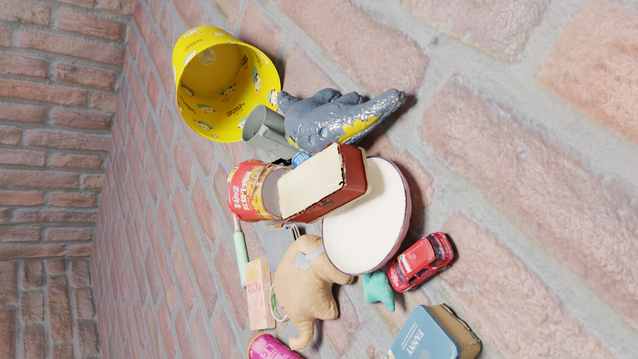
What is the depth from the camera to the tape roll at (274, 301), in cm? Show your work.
Opposite edges: (271, 285), (287, 320)
Real span across the line of sight ≈ 8.4 cm
Apparent span = √((287 − 271)² + (320 − 285)²) = 38 px
Focal length ≈ 460 px
Depth = focal length × real span ÷ apparent span = 460 × 8.4 ÷ 38 = 101.7 cm
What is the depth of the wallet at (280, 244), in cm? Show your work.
Opposite edges: (297, 226), (268, 267)
Real span across the line of sight ≈ 10.6 cm
Apparent span = √((297 − 268)² + (267 − 226)²) = 50 px
Depth = focal length × real span ÷ apparent span = 460 × 10.6 ÷ 50 = 97.5 cm
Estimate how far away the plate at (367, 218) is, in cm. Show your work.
Opposite edges: (403, 175), (335, 268)
Real span across the line of sight ≈ 18.2 cm
Apparent span = √((403 − 335)² + (268 − 175)²) = 115 px
Depth = focal length × real span ÷ apparent span = 460 × 18.2 ÷ 115 = 72.8 cm
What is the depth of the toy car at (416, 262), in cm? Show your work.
Opposite edges: (389, 281), (451, 243)
Real span across the line of sight ≈ 10.3 cm
Apparent span = √((451 − 389)² + (281 − 243)²) = 73 px
Depth = focal length × real span ÷ apparent span = 460 × 10.3 ÷ 73 = 64.9 cm
